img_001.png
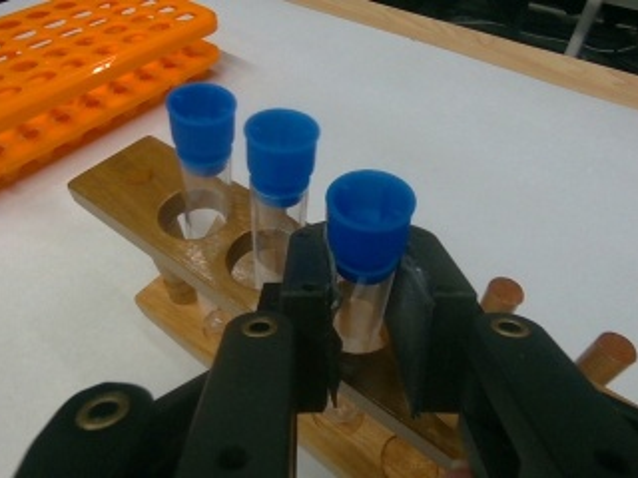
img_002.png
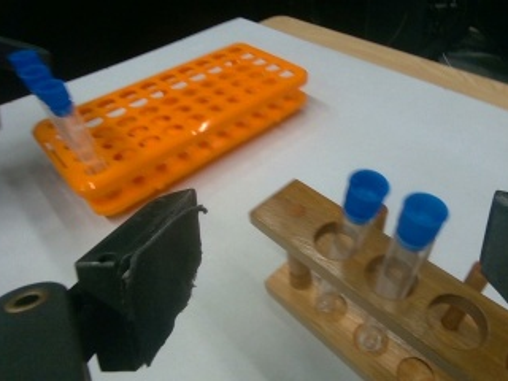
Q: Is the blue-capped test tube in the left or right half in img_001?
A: left
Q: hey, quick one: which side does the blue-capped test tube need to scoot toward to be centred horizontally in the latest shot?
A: left
